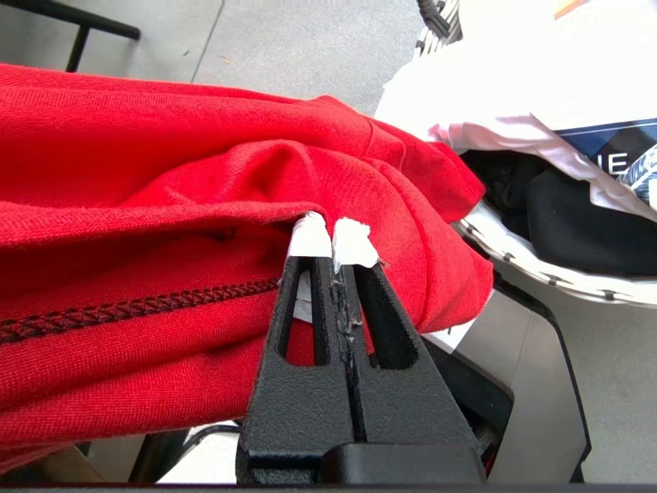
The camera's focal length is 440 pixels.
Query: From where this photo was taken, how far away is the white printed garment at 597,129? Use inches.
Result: It's 15 inches away.
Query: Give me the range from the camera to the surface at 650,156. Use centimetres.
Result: The surface at 650,156 sits about 37 centimetres away.
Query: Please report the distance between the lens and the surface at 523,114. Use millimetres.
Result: Around 410 millimetres.
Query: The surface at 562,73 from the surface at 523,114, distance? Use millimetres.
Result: Somewhere around 43 millimetres.
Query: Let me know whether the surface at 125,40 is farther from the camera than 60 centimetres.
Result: Yes.
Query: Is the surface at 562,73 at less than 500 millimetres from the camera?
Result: Yes.
